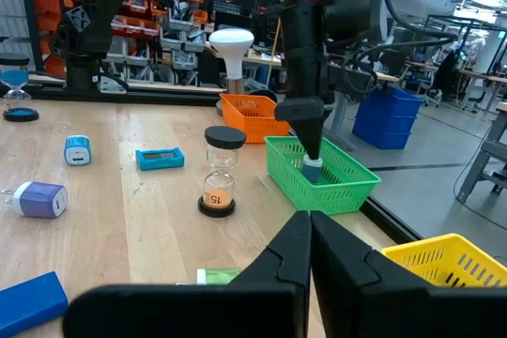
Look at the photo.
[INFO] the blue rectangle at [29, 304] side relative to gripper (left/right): left
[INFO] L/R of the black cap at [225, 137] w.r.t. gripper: left
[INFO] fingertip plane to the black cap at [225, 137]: 23.2 cm
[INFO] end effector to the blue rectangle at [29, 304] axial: 7.2 cm
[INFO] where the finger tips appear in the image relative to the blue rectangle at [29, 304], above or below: above
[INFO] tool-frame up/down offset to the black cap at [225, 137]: down by 2.7 cm
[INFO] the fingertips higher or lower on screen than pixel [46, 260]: higher
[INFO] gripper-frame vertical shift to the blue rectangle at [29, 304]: down by 10.9 cm
